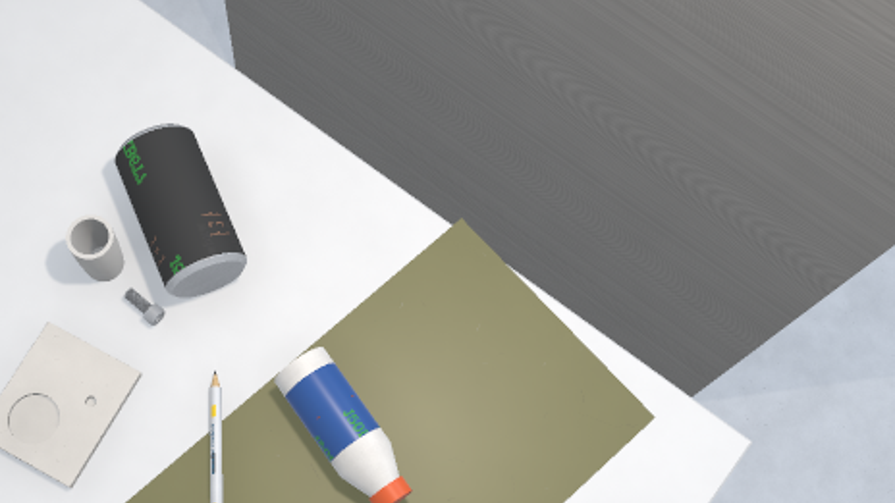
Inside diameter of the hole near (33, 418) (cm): 3.9 cm
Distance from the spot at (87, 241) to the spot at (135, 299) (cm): 5.9 cm
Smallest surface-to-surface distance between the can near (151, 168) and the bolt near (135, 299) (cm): 1.5 cm
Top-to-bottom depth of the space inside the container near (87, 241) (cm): 5.5 cm
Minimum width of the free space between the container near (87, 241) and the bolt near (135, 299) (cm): 1.7 cm
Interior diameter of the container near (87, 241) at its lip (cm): 2.9 cm
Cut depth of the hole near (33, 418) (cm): 0.4 cm
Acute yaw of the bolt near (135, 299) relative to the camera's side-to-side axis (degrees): 39°
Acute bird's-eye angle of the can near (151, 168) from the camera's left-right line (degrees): 66°
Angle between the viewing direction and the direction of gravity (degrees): 21°
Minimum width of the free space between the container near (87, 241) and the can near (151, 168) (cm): 2.0 cm
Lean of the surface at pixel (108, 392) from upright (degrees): 90°
